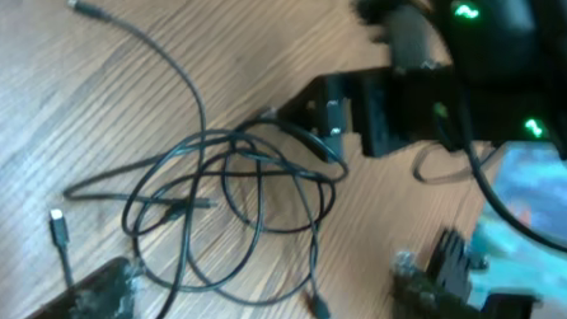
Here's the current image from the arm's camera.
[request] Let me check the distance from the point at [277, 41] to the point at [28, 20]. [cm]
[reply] about 27.8cm
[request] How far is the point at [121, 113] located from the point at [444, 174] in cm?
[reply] about 50.3cm
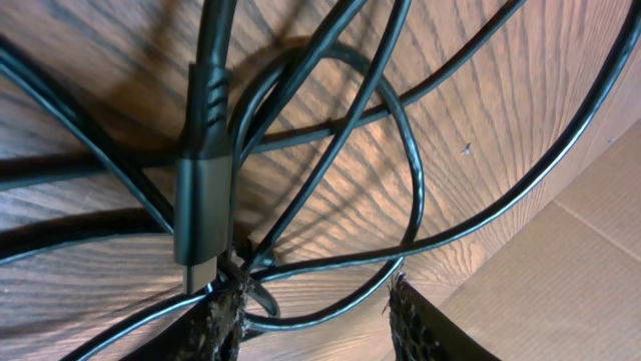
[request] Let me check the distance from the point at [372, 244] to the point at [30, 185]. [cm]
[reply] about 17.0cm
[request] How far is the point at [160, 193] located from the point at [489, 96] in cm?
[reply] about 15.9cm
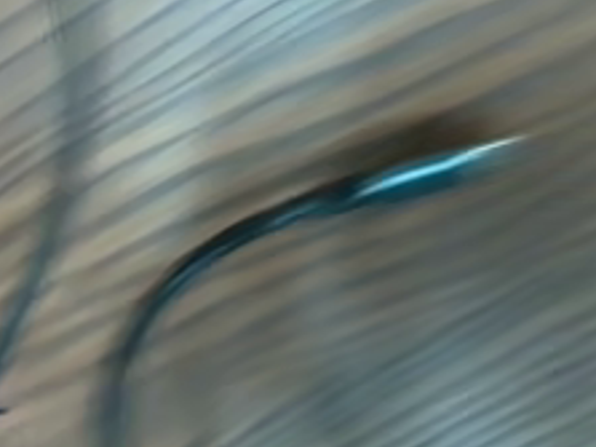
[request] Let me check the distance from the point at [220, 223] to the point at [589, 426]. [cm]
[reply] about 9.8cm
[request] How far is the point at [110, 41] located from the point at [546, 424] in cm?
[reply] about 13.2cm
